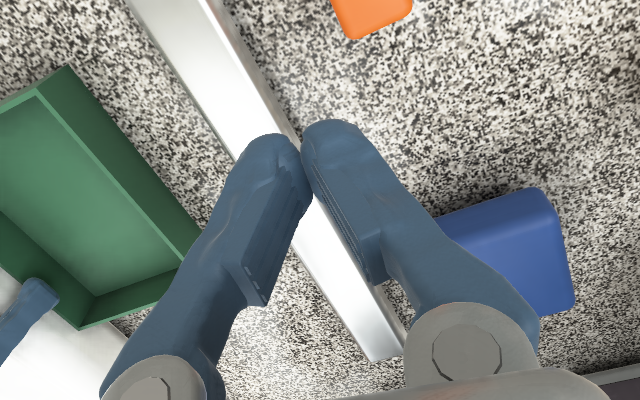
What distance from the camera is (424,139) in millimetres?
281

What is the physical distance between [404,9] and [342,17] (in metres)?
0.025

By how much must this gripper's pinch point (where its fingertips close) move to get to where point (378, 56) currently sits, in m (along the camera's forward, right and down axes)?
(0.129, 0.036, -0.069)

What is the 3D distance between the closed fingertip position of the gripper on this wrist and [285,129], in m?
0.141

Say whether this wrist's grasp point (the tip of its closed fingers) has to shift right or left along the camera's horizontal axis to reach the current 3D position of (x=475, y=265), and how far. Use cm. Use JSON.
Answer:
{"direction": "right", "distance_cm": 3.0}

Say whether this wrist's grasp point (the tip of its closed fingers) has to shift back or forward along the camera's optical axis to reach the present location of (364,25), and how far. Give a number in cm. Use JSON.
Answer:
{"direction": "forward", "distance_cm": 5.9}

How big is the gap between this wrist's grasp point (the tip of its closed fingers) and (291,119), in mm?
158

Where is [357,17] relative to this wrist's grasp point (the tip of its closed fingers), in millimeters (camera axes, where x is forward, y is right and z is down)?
(58, 19, -62)

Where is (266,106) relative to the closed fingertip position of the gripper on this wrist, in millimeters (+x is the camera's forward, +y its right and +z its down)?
(125, -26, -40)

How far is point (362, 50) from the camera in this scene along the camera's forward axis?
9.82 inches

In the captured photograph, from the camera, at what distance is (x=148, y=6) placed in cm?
21.7

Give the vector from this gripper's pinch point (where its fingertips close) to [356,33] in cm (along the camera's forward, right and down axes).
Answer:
(6.2, 1.9, -5.7)

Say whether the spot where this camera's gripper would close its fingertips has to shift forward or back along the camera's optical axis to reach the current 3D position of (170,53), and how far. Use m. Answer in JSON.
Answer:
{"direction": "forward", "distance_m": 0.108}

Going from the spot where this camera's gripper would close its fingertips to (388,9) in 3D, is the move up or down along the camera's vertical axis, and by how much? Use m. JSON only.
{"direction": "up", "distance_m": 0.064}

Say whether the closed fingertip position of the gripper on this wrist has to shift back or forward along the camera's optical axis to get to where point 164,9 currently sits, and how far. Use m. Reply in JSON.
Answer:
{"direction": "forward", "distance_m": 0.095}

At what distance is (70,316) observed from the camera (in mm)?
339

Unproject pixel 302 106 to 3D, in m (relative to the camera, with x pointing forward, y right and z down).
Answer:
(0.270, -0.010, -0.056)

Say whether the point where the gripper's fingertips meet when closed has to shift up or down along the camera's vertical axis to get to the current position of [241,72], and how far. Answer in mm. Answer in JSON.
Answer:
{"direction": "up", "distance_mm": 55}
